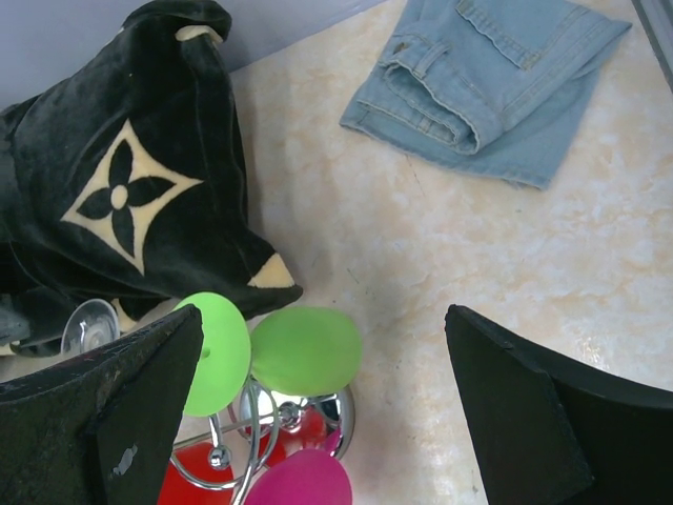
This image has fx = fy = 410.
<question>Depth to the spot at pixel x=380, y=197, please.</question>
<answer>about 515 mm</answer>
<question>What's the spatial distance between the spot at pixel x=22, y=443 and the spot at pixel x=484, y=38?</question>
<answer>about 544 mm</answer>
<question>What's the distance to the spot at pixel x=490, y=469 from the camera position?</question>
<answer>about 110 mm</answer>
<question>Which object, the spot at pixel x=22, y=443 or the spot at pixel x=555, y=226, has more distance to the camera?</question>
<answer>the spot at pixel x=555, y=226</answer>
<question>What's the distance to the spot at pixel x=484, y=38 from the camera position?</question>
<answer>about 473 mm</answer>
